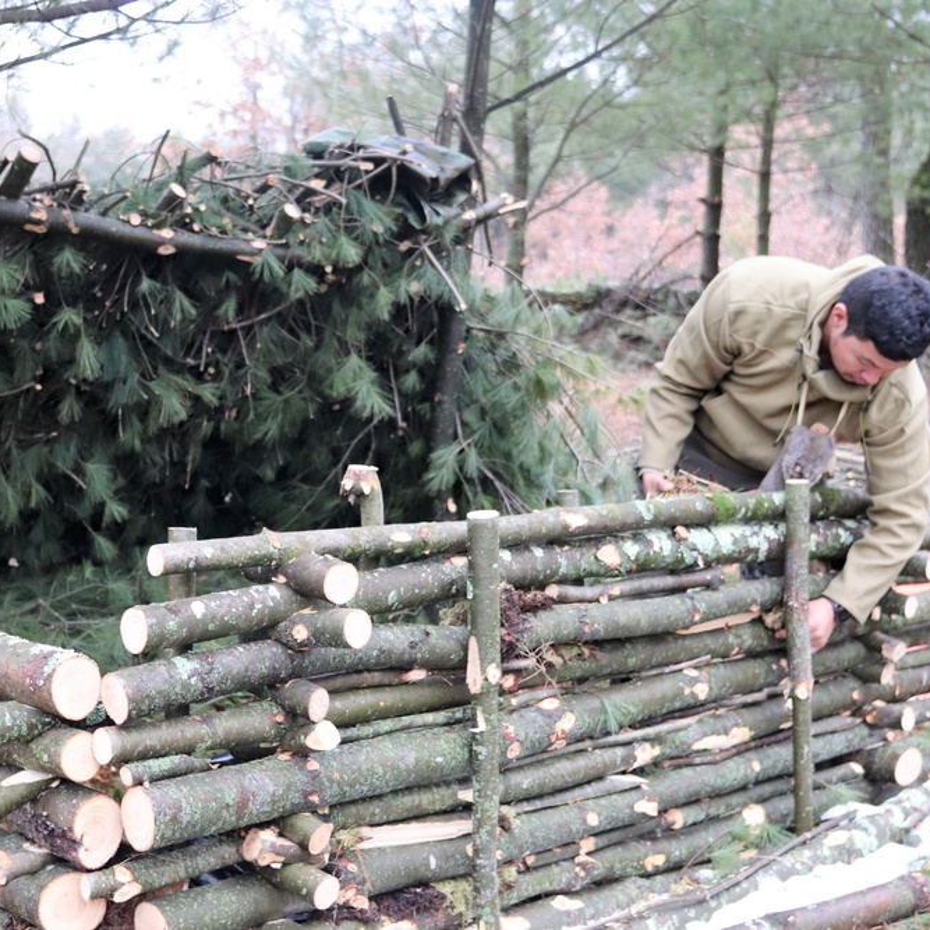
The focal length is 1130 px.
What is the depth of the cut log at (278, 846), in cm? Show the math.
Endpoints: (240, 854), (309, 854)
Actual size: about 17.3 cm
Size in the image = 309 - 240 = 69 px
Distance from the camera = focal length * actual size / size in the image = 1130 * 17.3 / 69 = 283.3 cm
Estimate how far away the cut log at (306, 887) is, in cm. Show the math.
Endpoints: (260, 868), (332, 906)
Actual size: about 20.0 cm
Size in the image = sqrt((332 - 260)^2 + (906 - 868)^2) = 81 px
Distance from the camera = focal length * actual size / size in the image = 1130 * 20.0 / 81 = 279.0 cm
